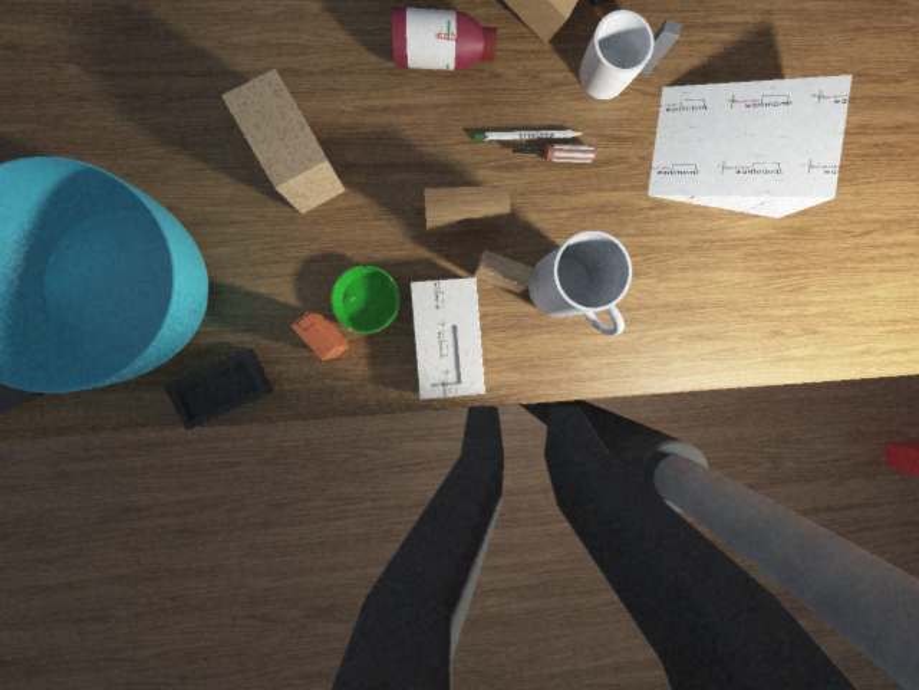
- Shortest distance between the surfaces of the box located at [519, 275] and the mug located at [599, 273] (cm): 0.7 cm
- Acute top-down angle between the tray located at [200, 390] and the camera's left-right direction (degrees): 25°
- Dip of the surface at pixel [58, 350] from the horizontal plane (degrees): 64°
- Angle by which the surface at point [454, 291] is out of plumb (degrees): 90°
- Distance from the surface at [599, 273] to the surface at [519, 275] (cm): 9.7 cm
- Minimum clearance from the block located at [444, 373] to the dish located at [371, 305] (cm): 1.4 cm
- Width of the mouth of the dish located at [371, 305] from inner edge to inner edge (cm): 7.2 cm
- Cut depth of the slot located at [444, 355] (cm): 0.3 cm
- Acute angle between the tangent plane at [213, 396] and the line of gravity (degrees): 90°
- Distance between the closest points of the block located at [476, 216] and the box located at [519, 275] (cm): 3.2 cm
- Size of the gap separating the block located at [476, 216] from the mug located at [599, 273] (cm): 6.1 cm
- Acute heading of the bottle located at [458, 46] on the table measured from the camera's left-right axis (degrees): 1°
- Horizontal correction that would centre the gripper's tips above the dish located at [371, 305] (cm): 12.3 cm
